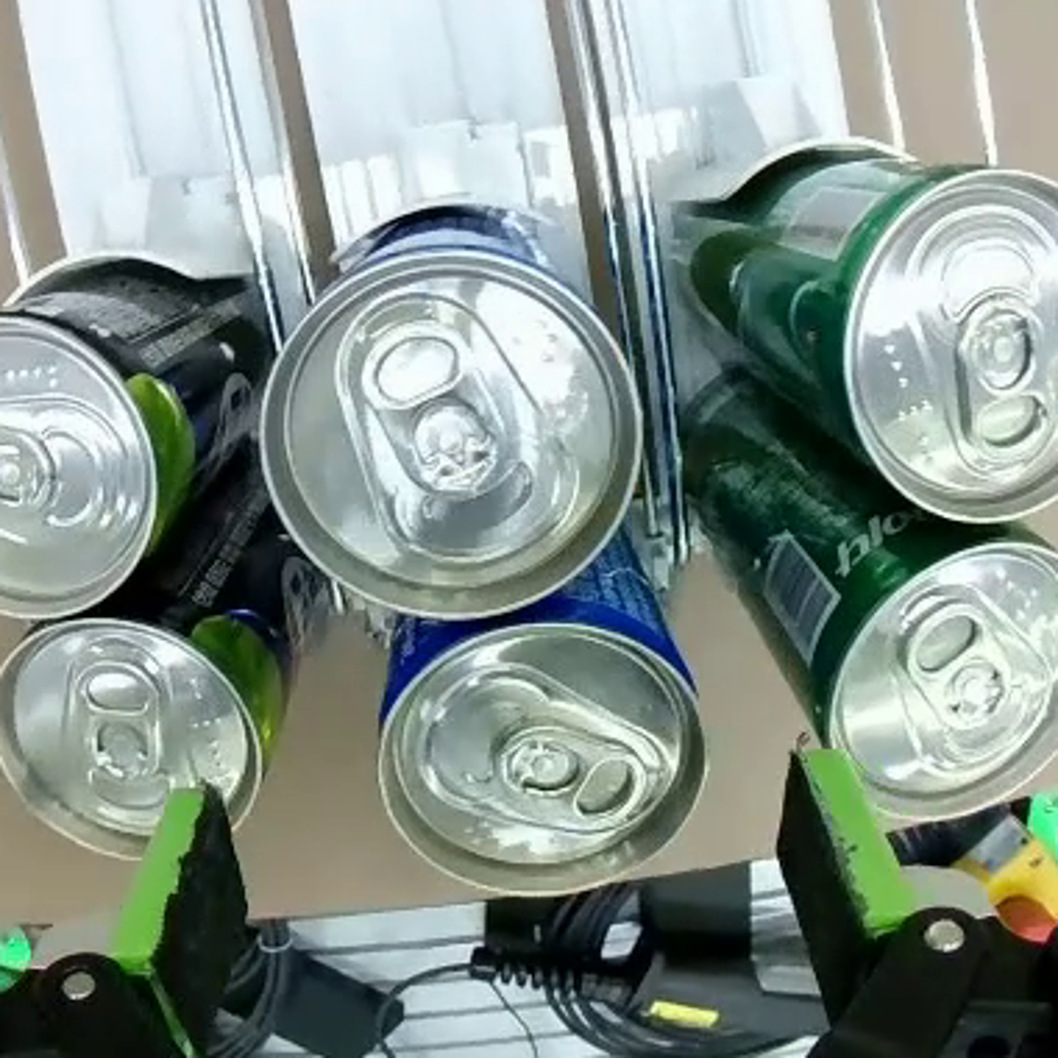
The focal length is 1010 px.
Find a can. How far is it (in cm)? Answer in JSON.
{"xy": [452, 413], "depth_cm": 13.4}
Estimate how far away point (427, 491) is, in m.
0.137
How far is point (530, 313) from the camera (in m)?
0.130
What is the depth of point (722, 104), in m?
0.233
